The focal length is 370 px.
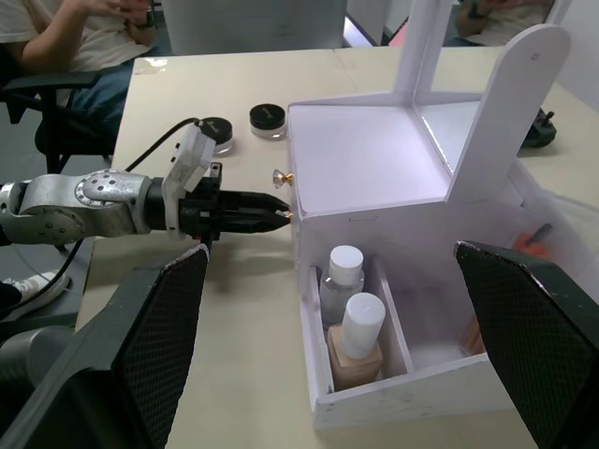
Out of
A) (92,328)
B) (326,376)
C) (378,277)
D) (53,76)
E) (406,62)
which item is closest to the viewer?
(92,328)

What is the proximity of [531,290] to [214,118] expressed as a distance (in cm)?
50.3

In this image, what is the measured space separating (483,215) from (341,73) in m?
0.50

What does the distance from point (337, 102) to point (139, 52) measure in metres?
0.98

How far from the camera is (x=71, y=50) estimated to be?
3.144 ft

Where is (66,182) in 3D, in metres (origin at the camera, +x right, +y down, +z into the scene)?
(-0.215, -0.035, 0.337)

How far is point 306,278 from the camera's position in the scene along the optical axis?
0.32m

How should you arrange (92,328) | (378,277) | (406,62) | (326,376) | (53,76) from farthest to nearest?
1. (53,76)
2. (406,62)
3. (378,277)
4. (326,376)
5. (92,328)

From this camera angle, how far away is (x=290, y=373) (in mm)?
309

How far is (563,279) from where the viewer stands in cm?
7.2

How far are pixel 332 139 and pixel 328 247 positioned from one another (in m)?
0.10

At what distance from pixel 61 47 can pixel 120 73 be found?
5.68 inches

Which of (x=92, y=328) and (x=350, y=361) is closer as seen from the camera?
(x=92, y=328)

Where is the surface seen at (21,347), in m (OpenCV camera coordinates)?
(-0.306, 0.140, 0.401)

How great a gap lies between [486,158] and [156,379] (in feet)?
0.80

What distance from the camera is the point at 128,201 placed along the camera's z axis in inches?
13.05

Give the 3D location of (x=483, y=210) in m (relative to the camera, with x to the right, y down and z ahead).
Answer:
(0.144, -0.008, 0.286)

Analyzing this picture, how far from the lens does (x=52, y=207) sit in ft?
1.04

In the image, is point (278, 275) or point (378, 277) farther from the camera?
point (278, 275)

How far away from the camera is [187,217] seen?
1.103 ft

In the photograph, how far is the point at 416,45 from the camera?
0.34 meters

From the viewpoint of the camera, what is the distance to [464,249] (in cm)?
10.1

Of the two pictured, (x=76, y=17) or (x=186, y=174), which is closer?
(x=186, y=174)
